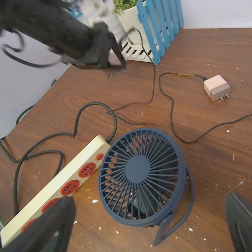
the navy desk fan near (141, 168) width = 16.2 centimetres.
